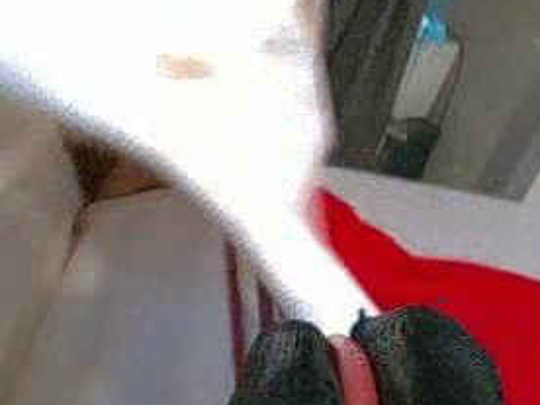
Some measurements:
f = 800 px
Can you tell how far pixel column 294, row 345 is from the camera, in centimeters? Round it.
8

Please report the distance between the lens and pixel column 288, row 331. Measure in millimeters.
89

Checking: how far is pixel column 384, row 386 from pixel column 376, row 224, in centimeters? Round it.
62

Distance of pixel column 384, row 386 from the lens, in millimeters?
80

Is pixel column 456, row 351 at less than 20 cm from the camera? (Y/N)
Y

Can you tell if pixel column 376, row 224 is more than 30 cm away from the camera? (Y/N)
Y

